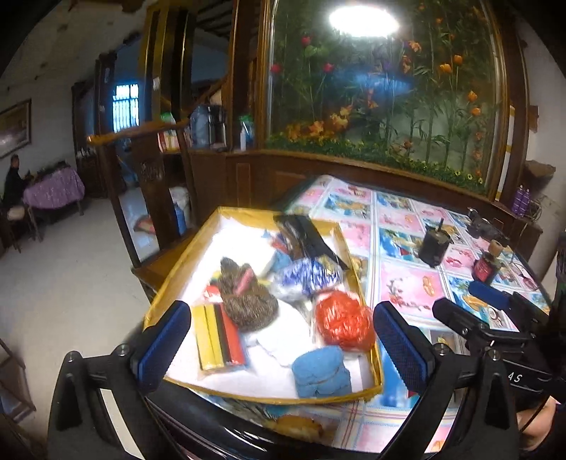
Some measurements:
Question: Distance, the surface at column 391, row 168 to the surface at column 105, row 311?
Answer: about 2139 millimetres

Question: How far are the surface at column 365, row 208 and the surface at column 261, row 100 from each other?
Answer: about 1249 millimetres

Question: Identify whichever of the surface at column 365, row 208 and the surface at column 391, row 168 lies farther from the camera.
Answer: the surface at column 391, row 168

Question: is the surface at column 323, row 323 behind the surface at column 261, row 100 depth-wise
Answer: no

